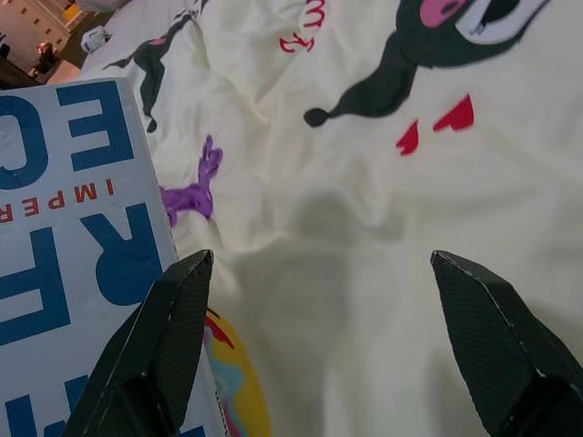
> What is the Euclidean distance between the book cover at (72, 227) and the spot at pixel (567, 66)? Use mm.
200 millimetres
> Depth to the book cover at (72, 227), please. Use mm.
135 millimetres
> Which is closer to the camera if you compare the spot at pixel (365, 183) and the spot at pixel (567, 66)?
the spot at pixel (567, 66)
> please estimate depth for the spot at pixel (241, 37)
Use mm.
372 millimetres
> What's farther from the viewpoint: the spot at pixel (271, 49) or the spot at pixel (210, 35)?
the spot at pixel (210, 35)
